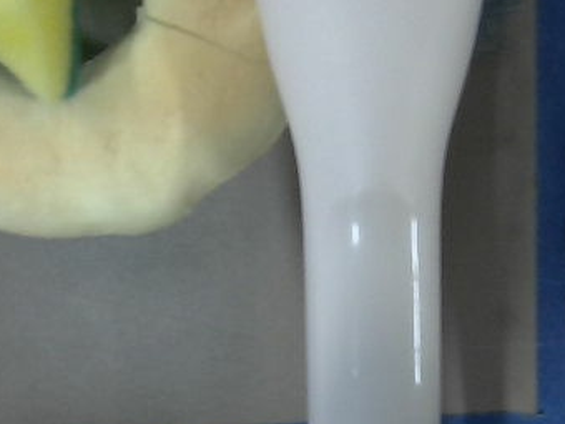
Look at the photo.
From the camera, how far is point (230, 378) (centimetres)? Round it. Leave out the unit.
19
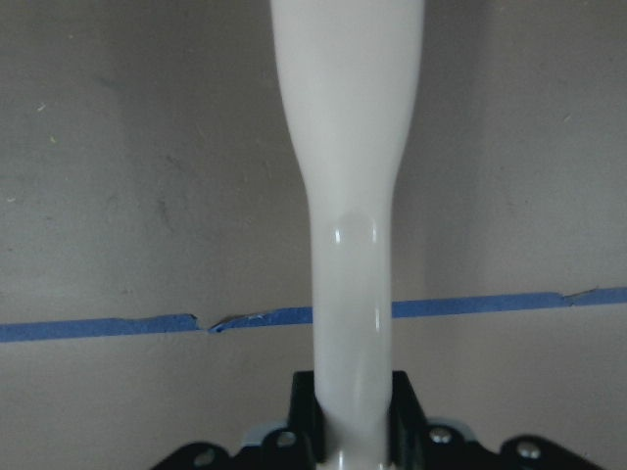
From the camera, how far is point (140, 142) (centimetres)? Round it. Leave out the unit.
19
